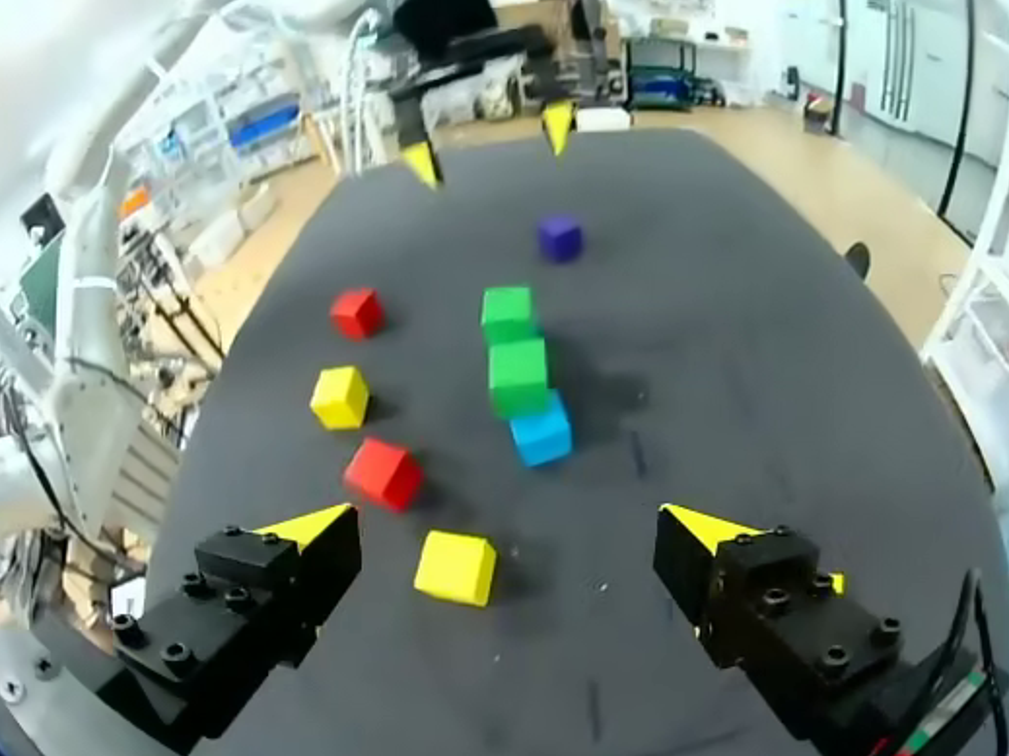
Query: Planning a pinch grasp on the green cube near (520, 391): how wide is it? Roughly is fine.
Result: about 3 centimeters
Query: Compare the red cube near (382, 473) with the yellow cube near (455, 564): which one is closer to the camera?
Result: the yellow cube
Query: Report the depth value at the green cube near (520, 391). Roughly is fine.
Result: about 21 centimeters
